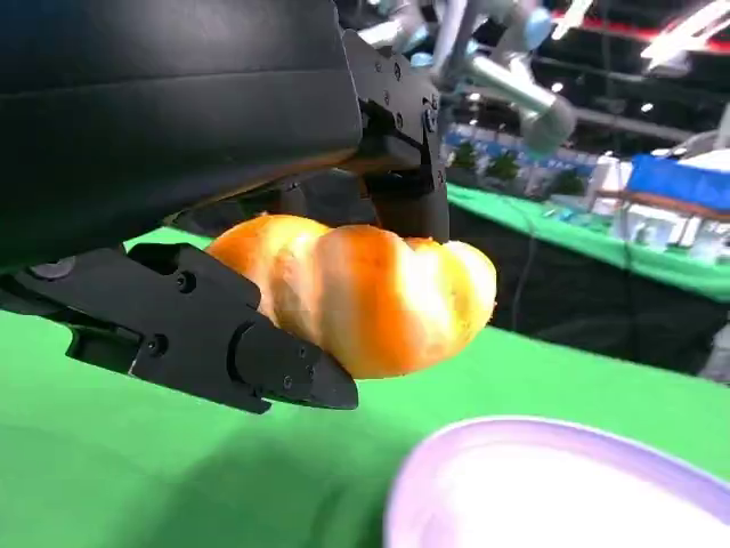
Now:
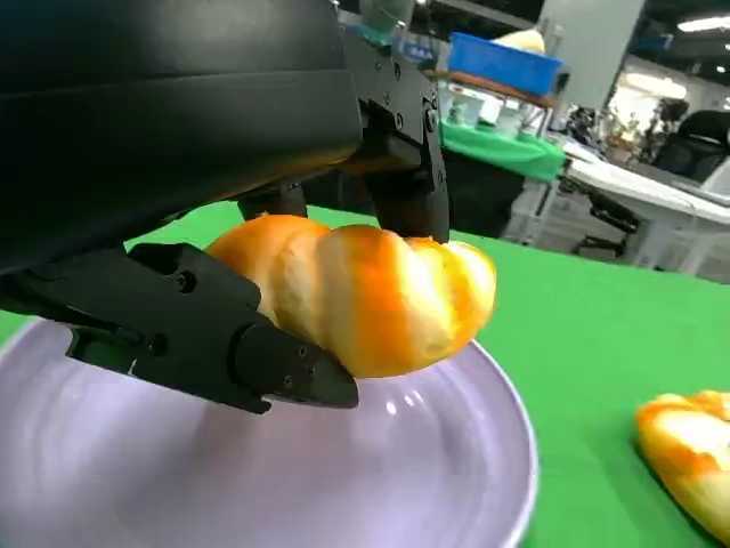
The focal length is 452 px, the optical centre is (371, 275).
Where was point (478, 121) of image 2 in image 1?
[668, 243]
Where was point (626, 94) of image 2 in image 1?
out of view
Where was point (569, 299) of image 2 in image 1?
out of view
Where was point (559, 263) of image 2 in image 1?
out of view
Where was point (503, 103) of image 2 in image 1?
[698, 225]
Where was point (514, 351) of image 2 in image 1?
out of view
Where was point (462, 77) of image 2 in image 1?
[647, 197]
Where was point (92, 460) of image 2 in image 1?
out of view
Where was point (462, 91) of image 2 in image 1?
[646, 212]
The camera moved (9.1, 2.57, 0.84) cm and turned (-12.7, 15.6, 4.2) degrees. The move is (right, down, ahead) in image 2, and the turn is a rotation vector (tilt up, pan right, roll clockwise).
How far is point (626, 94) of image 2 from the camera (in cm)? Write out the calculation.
Same point in image 1: out of view, so can't triangulate
Depth: about 528.3 cm
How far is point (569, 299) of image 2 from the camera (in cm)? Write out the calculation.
Same point in image 1: out of view, so can't triangulate
Depth: about 39.7 cm
